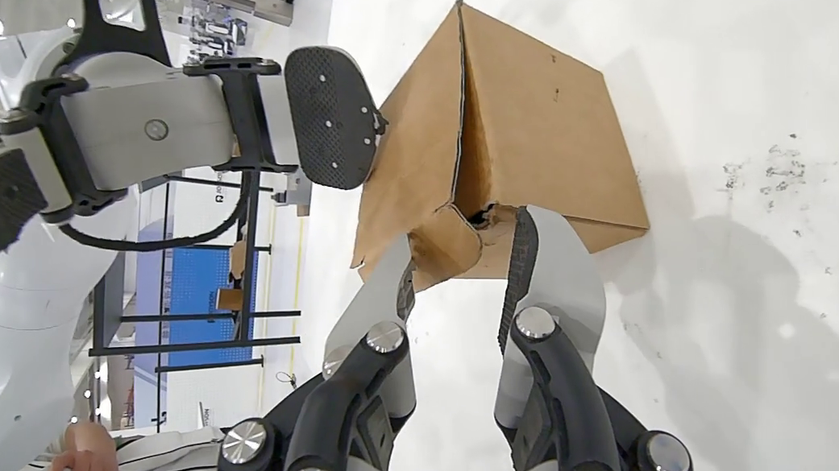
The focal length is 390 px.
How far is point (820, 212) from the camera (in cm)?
10.6
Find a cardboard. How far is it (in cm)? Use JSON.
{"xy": [499, 122], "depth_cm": 11.6}
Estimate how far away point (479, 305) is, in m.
0.247
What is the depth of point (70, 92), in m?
0.133
